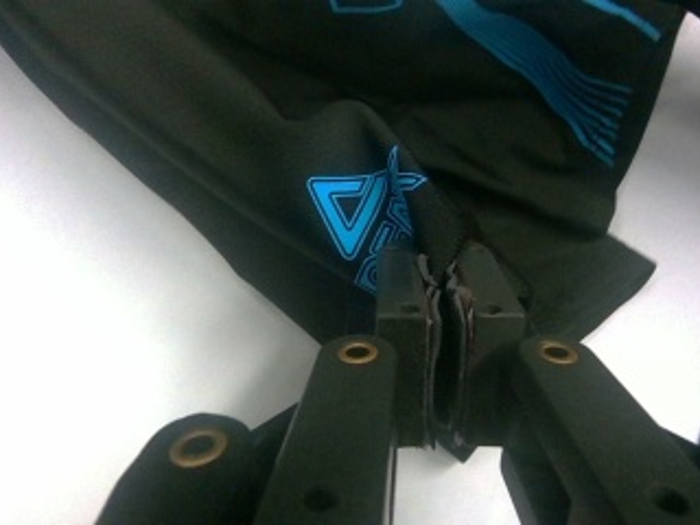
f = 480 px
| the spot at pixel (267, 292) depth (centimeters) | 18.3 |
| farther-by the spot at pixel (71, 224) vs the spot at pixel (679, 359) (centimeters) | 2.7 |
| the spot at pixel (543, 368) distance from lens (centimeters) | 6.8 |
